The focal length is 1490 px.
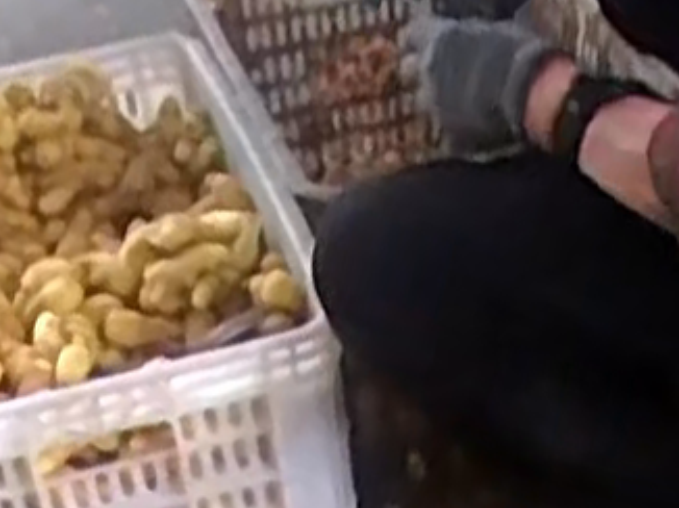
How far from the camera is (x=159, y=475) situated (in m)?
1.015

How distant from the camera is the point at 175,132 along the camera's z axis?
1.282m

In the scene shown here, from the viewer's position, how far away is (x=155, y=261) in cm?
110.9

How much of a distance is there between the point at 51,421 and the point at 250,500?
0.165m

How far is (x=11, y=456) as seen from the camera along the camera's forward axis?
0.969 meters

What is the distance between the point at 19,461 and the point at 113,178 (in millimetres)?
346

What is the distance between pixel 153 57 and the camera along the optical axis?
1.261m

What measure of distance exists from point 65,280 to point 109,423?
148 mm

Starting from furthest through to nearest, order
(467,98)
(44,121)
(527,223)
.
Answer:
(44,121), (467,98), (527,223)

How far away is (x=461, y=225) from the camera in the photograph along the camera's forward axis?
34.28 inches

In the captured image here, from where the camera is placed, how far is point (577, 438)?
0.953 metres

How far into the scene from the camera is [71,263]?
1.128 m

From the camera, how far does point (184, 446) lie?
1003 mm

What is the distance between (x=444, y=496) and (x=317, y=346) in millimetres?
275

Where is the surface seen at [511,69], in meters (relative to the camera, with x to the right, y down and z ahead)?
(0.108, -0.115, 0.947)

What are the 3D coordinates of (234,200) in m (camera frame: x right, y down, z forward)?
(-0.083, -0.042, 1.181)

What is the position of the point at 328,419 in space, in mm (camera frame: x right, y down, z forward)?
(-8, 114, 1019)

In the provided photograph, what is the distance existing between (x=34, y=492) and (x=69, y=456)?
1.44 inches

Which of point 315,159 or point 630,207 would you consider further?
point 315,159

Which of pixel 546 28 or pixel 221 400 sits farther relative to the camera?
pixel 546 28

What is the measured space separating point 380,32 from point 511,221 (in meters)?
0.543

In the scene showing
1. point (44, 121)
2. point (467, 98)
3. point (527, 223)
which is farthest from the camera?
point (44, 121)

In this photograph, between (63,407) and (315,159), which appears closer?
(63,407)
